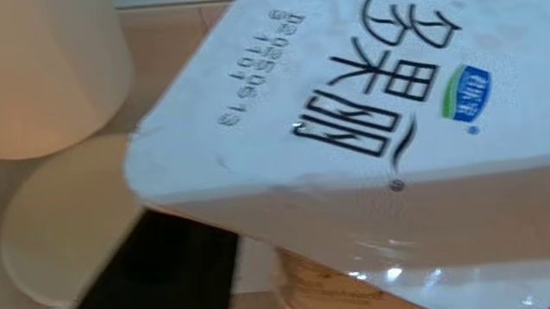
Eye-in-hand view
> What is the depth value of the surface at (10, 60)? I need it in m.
0.147 m, roughly.
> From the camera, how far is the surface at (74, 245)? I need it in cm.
Somewhere near 21.6 cm.
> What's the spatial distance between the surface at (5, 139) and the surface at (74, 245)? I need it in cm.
My estimate is 6.1 cm.
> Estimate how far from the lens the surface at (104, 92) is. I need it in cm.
That's 17.4 cm.
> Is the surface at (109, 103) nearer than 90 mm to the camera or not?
No
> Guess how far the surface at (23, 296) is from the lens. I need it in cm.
Around 22.5 cm.
